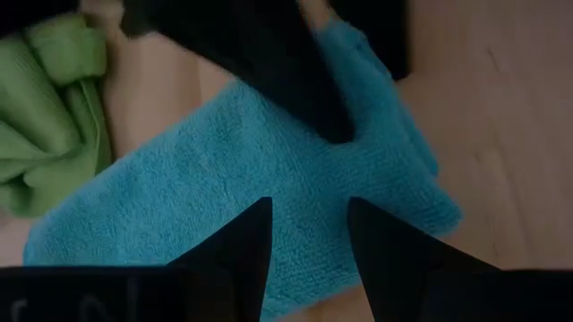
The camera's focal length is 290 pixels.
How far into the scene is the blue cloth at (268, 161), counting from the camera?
12.1 centimeters

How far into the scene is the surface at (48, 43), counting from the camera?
17.8 centimeters

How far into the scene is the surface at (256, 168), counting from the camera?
12.3 centimeters

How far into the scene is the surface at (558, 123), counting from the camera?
11.2 centimeters

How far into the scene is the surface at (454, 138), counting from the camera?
12.3 centimeters

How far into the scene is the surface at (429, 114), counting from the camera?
12.8 centimeters

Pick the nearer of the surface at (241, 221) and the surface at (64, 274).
The surface at (64, 274)

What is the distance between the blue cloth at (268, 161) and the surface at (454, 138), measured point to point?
8.0 centimeters

